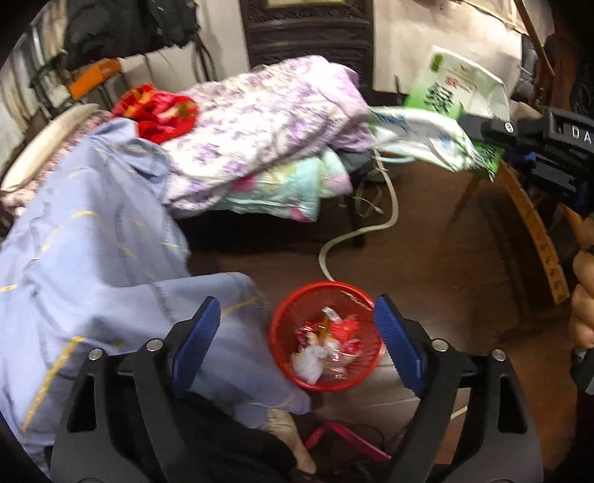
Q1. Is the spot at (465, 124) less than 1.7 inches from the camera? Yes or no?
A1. no

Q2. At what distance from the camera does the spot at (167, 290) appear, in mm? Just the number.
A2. 161

